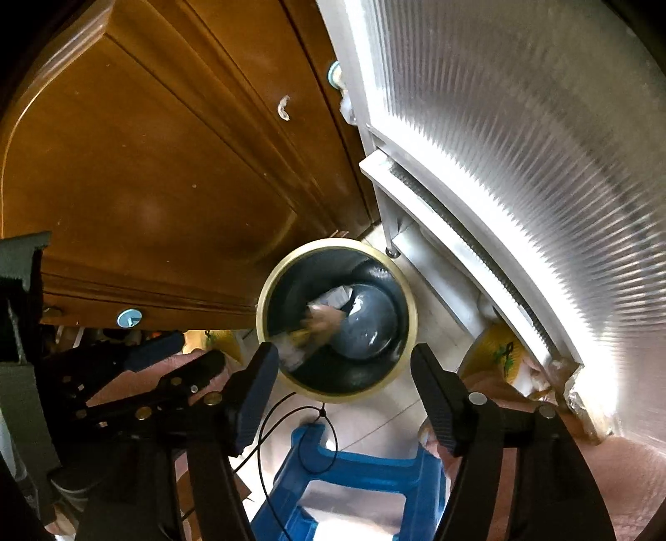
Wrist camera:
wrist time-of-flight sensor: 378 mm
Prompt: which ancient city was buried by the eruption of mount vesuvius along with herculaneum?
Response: pompeii

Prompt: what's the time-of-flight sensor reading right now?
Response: the time-of-flight sensor reads 378 mm.

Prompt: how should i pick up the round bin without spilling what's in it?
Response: grip it firmly by the rim on both sides and lift it straight up, keeping it level.

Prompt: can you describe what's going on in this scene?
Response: the camera looks down past black gripper parts at a dark round bin with a pale rim and some rubbish inside, sitting on a tiled floor. there's brown wooden cabinetry on one side and a shiny ribbed metal surface on the other. a blue plastic piece of furniture and a loose black cable are near the bottom.

Prompt: The blue plastic stool at pixel [354, 479] closer than 60 centimeters to the lens? Yes or no?
Response: yes

Prompt: Tell me whether point [309, 127] is closer to the camera than point [145, 139]. Yes or no?
Response: no

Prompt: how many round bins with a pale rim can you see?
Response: just one

